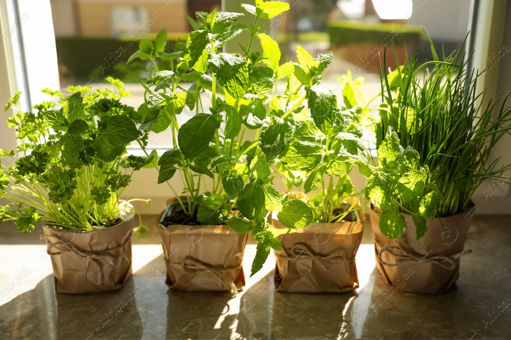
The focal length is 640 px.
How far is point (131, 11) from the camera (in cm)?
126.9
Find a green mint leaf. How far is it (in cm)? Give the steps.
Pixel: (323, 108)
Opposite edges: (318, 87), (329, 133)
Size in the image = √((329 − 318)² + (133 − 87)²) = 47 px
Real size ≈ 6.0 cm
Depth = focal length × real size ÷ size in the image = 640 × 6.0 ÷ 47 = 81.7 cm
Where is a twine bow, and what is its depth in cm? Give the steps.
Pixel: (419, 258)
Opposite edges: (378, 254), (471, 252)
Size in the image = √((471 − 378)² + (254 − 252)²) = 93 px
Real size ≈ 13.4 cm
Depth = focal length × real size ÷ size in the image = 640 × 13.4 ÷ 93 = 92.2 cm
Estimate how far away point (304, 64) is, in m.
0.84
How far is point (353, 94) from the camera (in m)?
0.95
